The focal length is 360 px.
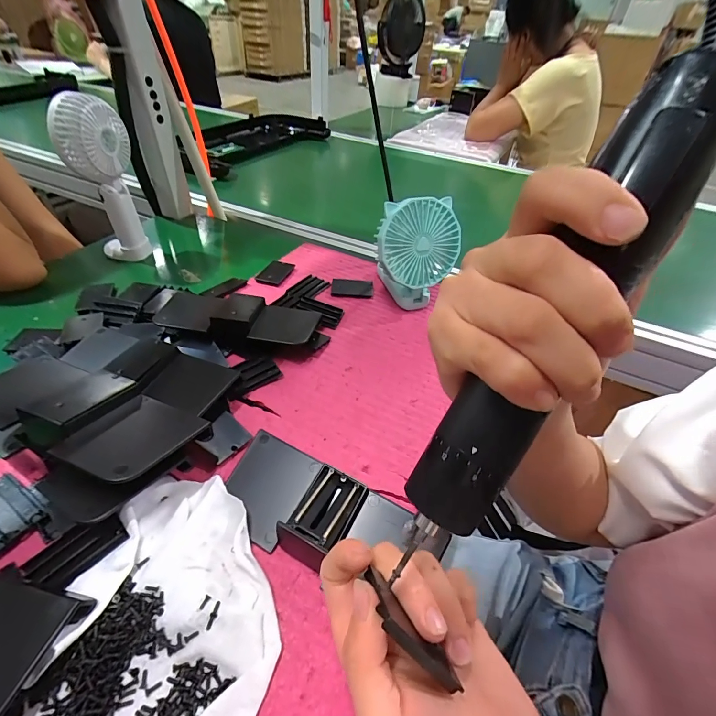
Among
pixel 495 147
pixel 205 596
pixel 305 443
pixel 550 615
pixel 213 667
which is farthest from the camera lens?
pixel 495 147

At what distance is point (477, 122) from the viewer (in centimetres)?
105.0

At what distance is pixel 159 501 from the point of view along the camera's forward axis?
267 millimetres

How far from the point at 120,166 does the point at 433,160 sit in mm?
806

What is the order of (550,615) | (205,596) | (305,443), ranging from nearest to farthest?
(205,596) < (305,443) < (550,615)

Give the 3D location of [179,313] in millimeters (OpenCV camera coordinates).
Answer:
(-187, -47, 379)

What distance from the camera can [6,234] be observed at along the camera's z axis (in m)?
0.423

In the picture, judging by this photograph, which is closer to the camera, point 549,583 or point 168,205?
point 549,583

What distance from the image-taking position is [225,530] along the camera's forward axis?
25.6cm

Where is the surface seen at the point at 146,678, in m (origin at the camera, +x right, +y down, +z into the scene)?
(-0.117, 0.177, 0.200)

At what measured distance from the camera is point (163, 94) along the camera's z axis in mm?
528

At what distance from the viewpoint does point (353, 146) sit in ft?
3.531

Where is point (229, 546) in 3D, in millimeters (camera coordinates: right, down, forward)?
(-88, 129, 249)

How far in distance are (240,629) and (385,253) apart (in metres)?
0.352

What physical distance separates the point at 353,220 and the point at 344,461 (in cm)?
114.8

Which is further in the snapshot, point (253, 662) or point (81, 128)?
point (81, 128)

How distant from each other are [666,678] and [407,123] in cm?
169.1

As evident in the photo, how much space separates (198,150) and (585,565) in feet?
2.602

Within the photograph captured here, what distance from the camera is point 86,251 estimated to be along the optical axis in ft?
1.724

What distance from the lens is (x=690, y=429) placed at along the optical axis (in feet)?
0.795

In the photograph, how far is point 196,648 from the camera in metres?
0.209

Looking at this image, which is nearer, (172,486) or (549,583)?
(172,486)

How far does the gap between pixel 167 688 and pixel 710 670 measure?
0.280 m
